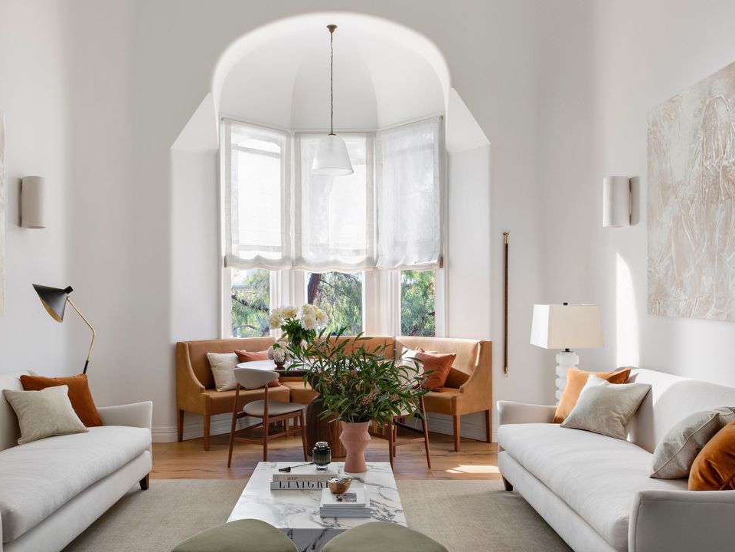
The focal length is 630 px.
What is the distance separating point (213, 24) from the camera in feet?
17.5

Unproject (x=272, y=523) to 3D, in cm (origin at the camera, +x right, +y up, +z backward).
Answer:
(-38, -99, -251)

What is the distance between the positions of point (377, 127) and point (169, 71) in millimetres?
2183

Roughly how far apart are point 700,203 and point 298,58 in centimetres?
415

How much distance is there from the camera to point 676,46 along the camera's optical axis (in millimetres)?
3848

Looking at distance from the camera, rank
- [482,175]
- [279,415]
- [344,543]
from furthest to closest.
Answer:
[482,175] > [279,415] > [344,543]

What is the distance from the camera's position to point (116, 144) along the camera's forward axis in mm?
5175

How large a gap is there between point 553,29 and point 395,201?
6.71ft

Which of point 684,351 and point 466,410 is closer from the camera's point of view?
point 684,351

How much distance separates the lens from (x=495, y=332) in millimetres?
5588

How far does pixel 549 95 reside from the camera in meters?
5.47

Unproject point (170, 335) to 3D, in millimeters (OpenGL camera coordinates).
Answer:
(-1691, -509, -5320)

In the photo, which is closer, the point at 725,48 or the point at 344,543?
the point at 344,543

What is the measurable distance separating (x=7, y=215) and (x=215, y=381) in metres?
2.18

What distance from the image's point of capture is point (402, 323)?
21.2 feet

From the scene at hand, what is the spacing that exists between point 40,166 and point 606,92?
416 cm

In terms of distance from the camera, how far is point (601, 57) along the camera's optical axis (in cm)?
485

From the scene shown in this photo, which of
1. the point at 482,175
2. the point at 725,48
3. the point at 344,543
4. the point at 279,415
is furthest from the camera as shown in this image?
the point at 482,175

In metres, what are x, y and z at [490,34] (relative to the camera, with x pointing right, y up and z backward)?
(1.05, 2.08, -5.53)

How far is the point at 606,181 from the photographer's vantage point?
4407 mm

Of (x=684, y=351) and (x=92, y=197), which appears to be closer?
(x=684, y=351)

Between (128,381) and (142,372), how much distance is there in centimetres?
14

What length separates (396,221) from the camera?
6.30 m
